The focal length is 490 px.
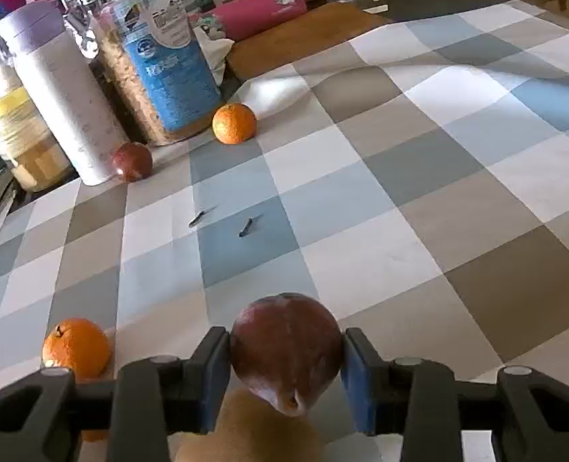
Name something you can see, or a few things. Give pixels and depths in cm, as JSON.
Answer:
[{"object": "orange", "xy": [76, 347], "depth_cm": 25.8}, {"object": "red pear-shaped fruit", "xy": [286, 357], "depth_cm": 12.2}]

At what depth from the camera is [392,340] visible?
0.23 m

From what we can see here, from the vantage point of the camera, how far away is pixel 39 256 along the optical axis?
0.41 meters

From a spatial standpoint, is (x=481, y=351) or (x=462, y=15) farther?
(x=462, y=15)

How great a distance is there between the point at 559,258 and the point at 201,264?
0.21m

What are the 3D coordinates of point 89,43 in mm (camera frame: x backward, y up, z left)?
(-390, 162, 170)

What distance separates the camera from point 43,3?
0.38m

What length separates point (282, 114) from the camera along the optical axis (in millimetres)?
441

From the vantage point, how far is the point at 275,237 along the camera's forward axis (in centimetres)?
31.5

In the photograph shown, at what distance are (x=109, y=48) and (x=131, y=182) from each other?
0.12 meters

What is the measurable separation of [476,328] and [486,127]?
0.17 metres

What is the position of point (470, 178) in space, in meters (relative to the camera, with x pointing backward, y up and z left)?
(-0.291, 0.032, -0.113)

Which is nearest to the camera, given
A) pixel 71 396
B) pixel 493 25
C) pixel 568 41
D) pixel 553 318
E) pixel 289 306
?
pixel 71 396

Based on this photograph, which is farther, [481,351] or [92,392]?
[481,351]

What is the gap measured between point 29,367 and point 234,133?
0.813 ft

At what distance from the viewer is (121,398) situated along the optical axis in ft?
0.25

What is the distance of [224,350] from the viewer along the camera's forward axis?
0.12m

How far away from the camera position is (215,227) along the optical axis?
1.131 feet
